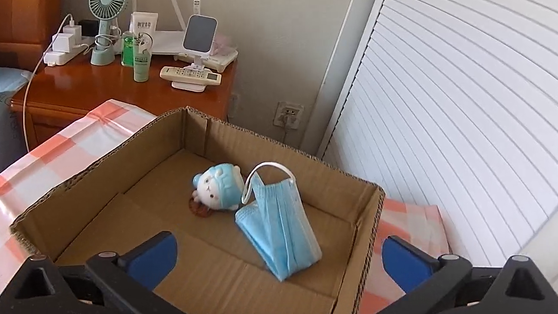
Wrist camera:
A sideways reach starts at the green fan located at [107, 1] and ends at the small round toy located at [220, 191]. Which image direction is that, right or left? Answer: Right
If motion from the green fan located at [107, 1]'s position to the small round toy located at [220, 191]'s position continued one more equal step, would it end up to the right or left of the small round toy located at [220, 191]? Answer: Right
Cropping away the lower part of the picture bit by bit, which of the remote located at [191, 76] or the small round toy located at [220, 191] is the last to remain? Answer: The remote
